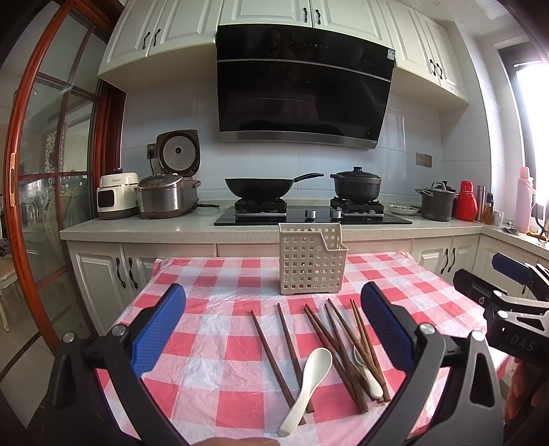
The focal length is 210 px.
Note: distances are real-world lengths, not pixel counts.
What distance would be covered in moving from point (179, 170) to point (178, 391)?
1101 mm

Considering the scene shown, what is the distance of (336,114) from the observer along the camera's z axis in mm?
975

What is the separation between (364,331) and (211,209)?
3.098 feet

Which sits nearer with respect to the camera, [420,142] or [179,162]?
[179,162]

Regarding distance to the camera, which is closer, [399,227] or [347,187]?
[399,227]

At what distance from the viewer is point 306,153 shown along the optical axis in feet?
3.871

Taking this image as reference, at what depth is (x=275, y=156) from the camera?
1.172 meters

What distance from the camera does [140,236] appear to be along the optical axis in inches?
24.55

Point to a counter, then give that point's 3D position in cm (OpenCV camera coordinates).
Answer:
(137, 230), at (-48.6, 1.6, 64.7)

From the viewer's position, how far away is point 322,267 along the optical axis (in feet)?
1.436

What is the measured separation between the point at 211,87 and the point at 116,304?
49.95 inches

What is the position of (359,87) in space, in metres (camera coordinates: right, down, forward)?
(0.444, -0.715, 0.858)

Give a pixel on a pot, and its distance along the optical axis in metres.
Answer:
(357,185), 0.860 metres

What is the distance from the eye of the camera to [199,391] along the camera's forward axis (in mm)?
198

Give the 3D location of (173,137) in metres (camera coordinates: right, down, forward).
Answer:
(-0.536, -0.477, 0.977)

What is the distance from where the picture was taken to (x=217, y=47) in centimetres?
69.7

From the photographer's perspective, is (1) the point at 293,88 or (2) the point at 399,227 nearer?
(2) the point at 399,227

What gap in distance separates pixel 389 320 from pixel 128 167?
1.502 m

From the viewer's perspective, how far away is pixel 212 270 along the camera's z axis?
0.575 meters

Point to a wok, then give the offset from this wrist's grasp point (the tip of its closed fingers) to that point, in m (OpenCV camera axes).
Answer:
[261, 187], offset (-0.049, -0.186, 0.695)

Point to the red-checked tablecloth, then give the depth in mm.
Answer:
[213, 309], 392 mm

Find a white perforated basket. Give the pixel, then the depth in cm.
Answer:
(311, 261), 43.4 cm
